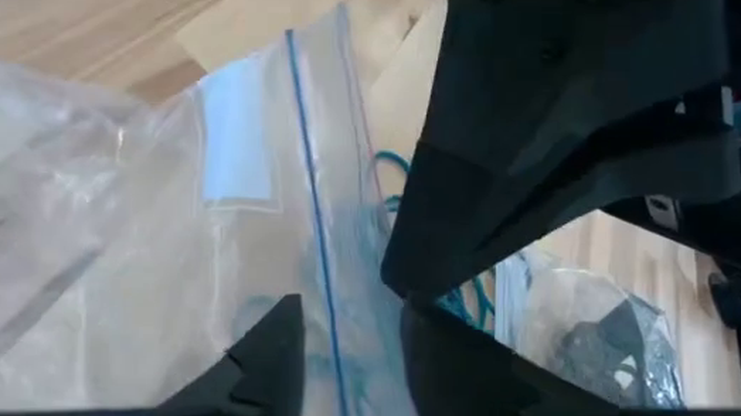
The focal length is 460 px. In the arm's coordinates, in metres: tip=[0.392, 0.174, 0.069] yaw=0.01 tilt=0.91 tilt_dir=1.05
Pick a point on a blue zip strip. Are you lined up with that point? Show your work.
Blue zip strip: pixel (289, 33)
Going straight down, the gripper lands at: (221, 362)
Offset right in the picture ~ 0.024 m
Offset up in the picture ~ 0.177 m
Picture right, in the arm's axes = (cos(yaw), sin(yaw)) = (cos(0.01), sin(0.01)) = (1.000, 0.010)
Picture up, in the arm's axes = (-sin(yaw), cos(yaw)) = (-0.010, 1.000)
Move = offset right * picture right + offset up * picture up = 0.024 * (1.000, 0.010) + 0.177 * (-0.010, 1.000) = (0.022, 0.177) m
Target = tip + move = (0.392, 0.174) + (0.022, 0.177) = (0.414, 0.351) m
Length of the move = sqrt(0.022**2 + 0.177**2) = 0.178 m
Lined up (within 0.02 m)? 0.178 >= 0.02, so no
